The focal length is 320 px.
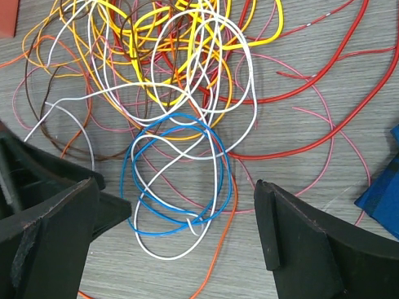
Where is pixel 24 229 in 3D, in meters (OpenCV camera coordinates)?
(-0.047, 0.022, 0.083)

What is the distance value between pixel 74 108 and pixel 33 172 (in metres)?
0.15

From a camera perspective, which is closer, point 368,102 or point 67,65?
point 368,102

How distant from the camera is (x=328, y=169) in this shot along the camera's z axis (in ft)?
0.78

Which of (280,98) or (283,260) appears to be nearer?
(283,260)

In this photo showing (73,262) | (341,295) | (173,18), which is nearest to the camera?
(341,295)

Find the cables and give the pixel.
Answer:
[166, 54]

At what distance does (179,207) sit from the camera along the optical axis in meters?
0.28

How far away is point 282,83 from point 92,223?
180 millimetres

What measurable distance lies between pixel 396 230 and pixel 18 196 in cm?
23.2

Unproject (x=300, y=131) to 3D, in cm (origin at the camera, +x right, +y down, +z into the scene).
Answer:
(7.6, -1.4, 24.6)

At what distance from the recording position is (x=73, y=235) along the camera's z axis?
0.379 ft

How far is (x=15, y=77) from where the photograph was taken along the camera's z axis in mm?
353

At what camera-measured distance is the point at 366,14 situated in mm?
235

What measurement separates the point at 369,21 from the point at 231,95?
0.11m

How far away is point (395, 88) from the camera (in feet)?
0.74

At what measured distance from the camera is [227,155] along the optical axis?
0.845 ft

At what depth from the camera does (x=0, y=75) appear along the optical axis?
362mm
